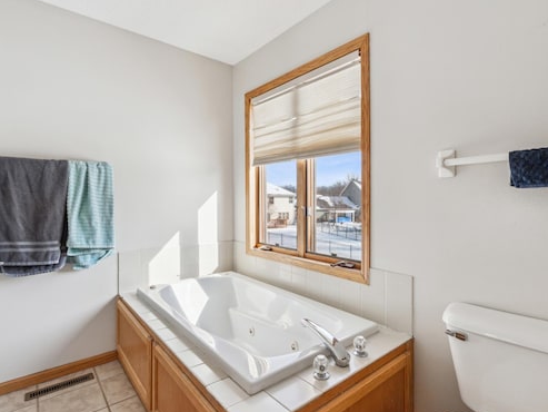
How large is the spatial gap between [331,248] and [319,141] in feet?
2.44

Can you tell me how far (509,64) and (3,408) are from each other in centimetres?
315

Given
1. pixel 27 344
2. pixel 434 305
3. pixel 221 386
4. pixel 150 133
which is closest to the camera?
pixel 221 386

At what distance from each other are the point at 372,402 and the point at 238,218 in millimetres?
1905

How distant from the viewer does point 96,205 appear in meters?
2.23

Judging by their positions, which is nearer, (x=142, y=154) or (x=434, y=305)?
(x=434, y=305)

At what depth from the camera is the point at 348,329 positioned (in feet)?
5.41

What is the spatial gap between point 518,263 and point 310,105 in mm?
1522

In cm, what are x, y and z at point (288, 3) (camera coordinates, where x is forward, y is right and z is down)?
(210, 10, -131)

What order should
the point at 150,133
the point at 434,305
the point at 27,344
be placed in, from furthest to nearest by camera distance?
the point at 150,133
the point at 27,344
the point at 434,305

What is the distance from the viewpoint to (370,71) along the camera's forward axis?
1.83 meters

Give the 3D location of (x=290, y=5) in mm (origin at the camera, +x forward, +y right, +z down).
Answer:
(2113, 111, -1311)

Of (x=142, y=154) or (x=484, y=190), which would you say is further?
(x=142, y=154)

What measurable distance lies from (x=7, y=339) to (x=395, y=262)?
2.39 metres

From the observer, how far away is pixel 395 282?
5.64 ft

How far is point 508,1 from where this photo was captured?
1.31 meters

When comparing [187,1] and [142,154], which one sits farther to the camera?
[142,154]

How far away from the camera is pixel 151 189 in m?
2.56

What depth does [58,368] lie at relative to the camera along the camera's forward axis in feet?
7.24

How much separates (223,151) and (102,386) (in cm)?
199

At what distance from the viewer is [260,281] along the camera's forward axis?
268 cm

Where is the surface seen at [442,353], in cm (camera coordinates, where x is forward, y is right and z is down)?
(152, 82, 71)

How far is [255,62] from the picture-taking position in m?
2.74
